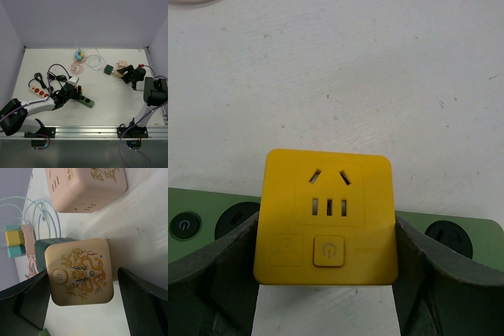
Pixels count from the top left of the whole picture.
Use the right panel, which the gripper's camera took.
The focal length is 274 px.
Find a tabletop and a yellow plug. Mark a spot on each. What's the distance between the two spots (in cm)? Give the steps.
Tabletop: at (431, 84), depth: about 24.2 cm
Yellow plug: at (325, 217), depth: about 11.3 cm
Gap across the image: about 12.8 cm
Depth gap = 24.2 - 11.3 = 12.9 cm
Total distance = sqrt(gap across the image^2 + depth gap^2) = sqrt(12.8^2 + 12.9^2) = 18.2 cm
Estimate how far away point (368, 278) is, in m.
0.107
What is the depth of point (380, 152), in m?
0.224
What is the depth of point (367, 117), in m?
0.226
